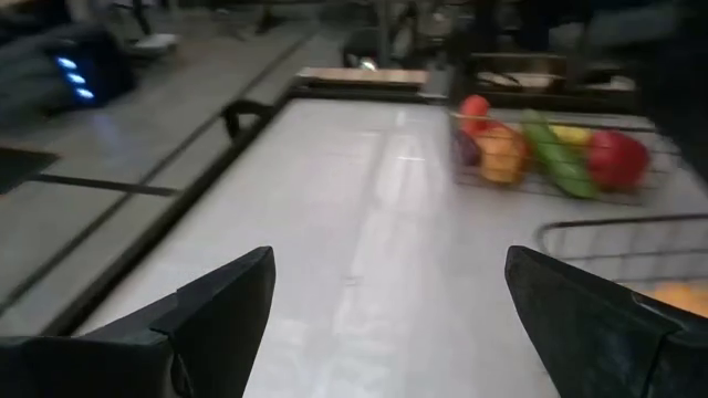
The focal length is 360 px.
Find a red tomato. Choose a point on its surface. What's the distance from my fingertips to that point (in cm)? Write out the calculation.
Where the fingertips would meet: at (390, 264), depth ≈ 11.0 cm
Red tomato: at (617, 159), depth ≈ 43.1 cm
Forward = object depth - fingertip depth = 43.1 - 11.0 = 32.1 cm
Right of the fingertips ≈ 30.6 cm
Down from the fingertips ≈ -7.1 cm
Straight-line distance = sqrt(forward^2 + right^2 + down^2) = sqrt(32.1^2 + 30.6^2 + (-7.1)^2) = 44.9 cm
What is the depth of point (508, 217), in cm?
44.4
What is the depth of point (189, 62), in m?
3.42
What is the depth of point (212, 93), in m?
2.82
